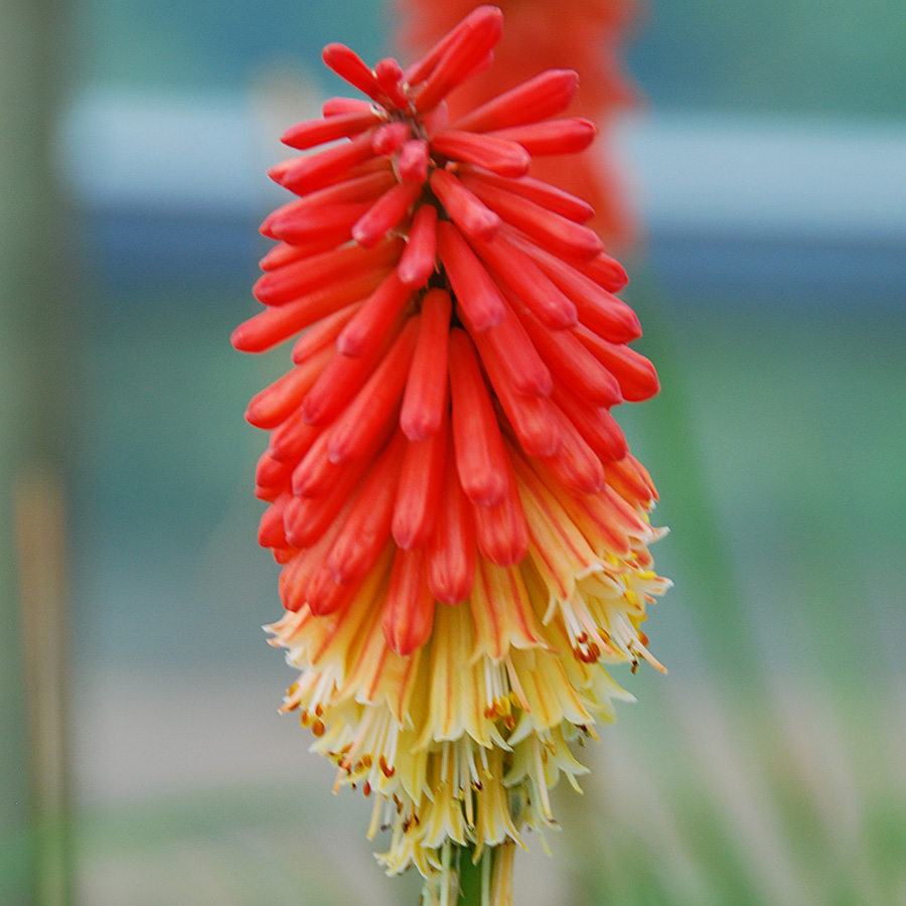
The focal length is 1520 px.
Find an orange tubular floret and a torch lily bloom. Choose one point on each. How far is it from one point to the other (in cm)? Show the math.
Orange tubular floret: pixel (475, 426), depth: about 25.3 cm
Torch lily bloom: pixel (450, 453), depth: about 26.8 cm
Offset in the image plane: about 0.6 cm
Depth offset = 26.8 - 25.3 = 1.5 cm
Total distance = sqrt(offset in the image plane^2 + depth offset^2) = sqrt(0.6^2 + 1.5^2) = 1.6 cm
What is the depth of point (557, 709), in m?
0.257
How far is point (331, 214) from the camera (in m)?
0.250
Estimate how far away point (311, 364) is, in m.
0.263
